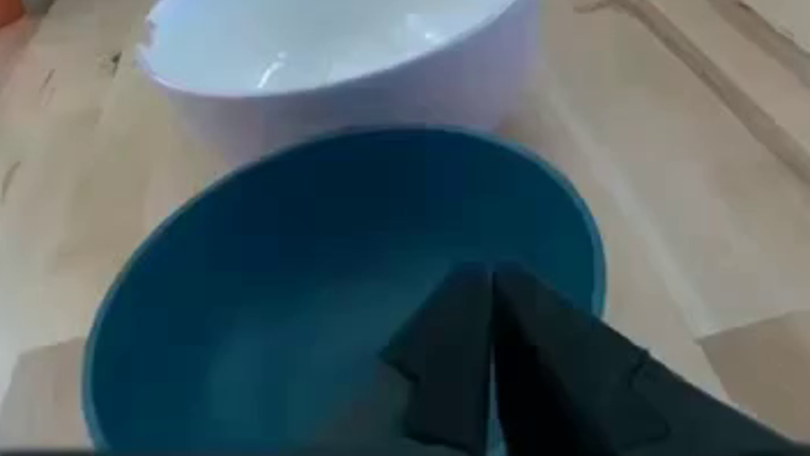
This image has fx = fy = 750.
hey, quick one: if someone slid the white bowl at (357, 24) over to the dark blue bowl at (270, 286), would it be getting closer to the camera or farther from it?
closer

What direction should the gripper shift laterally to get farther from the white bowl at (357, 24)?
right

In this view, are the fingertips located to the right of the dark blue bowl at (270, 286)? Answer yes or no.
yes

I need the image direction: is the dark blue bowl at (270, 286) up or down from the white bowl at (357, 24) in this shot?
down

